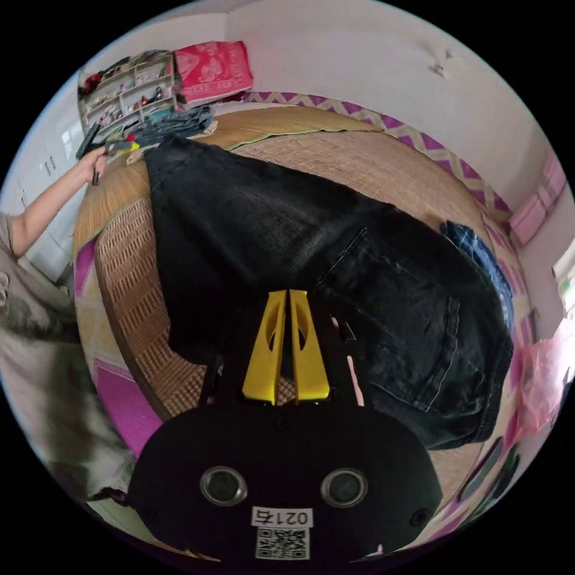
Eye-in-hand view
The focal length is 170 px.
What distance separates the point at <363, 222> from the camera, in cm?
Around 24.8 cm.

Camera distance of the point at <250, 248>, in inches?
Around 8.4 in.

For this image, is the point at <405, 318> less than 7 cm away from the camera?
No.

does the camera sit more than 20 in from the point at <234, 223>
No.

